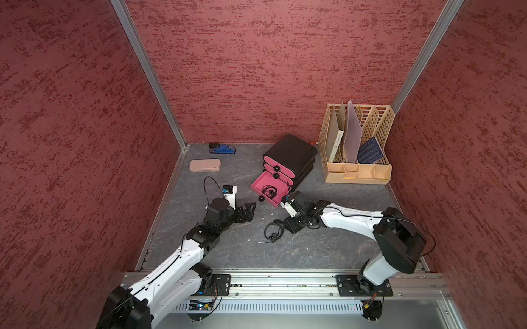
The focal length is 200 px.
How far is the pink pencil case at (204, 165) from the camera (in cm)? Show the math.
Edges: (189, 165), (220, 165)
True size ≈ 17.3 cm
Apparent size = 220 - 189 = 31 px
Depth = focal length · true size / apparent size = 200 · 17.3 / 31 = 111.6 cm
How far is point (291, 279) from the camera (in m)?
0.772
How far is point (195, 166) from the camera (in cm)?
109.9
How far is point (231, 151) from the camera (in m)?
1.180
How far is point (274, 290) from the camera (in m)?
0.749
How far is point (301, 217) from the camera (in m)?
0.741
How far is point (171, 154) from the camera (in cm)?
113.6
